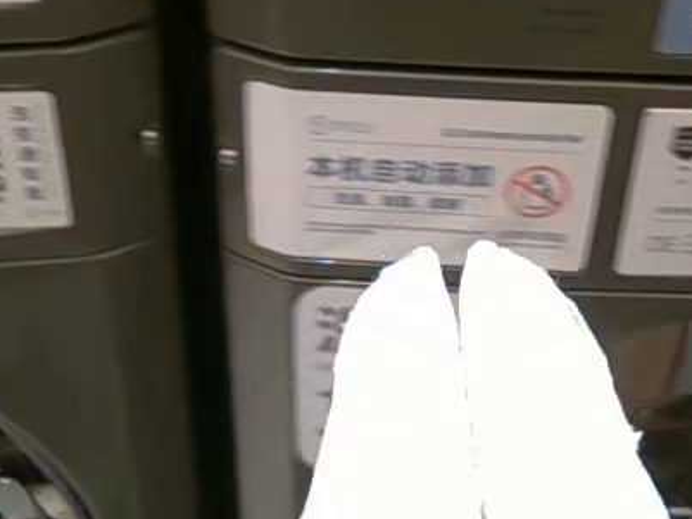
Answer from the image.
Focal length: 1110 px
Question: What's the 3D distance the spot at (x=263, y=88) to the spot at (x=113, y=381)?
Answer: About 237 mm.

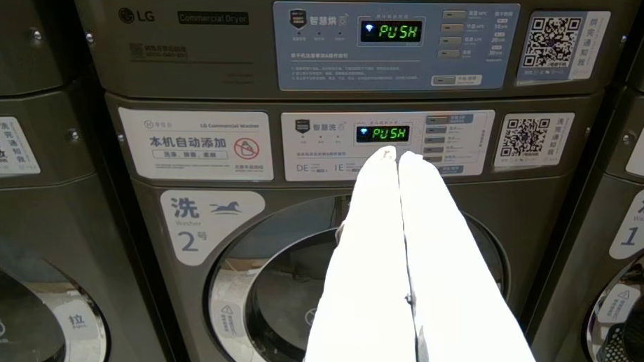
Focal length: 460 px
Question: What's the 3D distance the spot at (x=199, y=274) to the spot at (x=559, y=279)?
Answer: About 638 mm.

